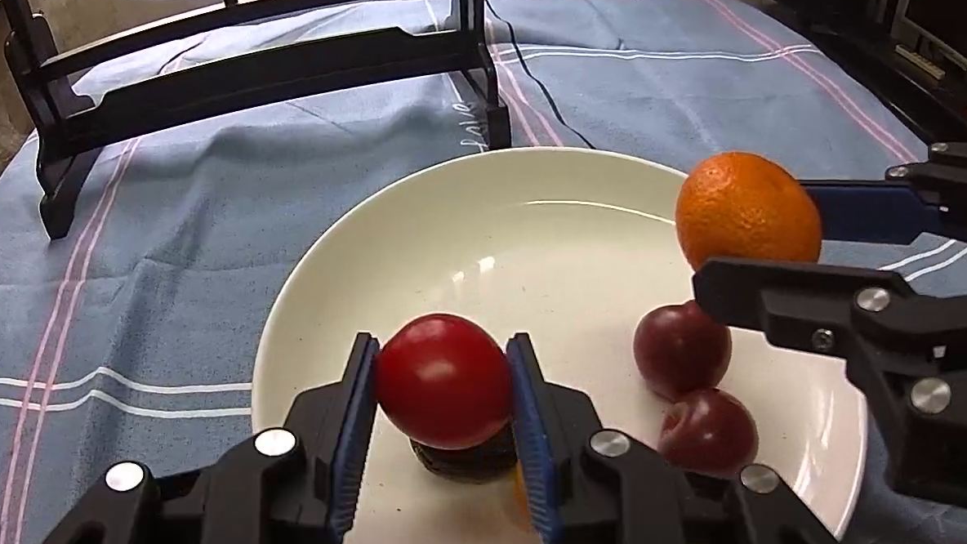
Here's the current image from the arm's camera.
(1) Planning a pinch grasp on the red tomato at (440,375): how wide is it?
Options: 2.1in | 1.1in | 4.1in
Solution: 1.1in
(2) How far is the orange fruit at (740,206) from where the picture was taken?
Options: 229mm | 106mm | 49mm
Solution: 106mm
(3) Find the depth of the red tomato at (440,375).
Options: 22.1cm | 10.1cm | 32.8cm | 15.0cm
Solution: 10.1cm
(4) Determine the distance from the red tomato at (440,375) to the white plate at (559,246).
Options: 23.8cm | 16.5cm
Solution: 16.5cm
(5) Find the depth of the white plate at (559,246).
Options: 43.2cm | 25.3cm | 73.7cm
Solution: 25.3cm
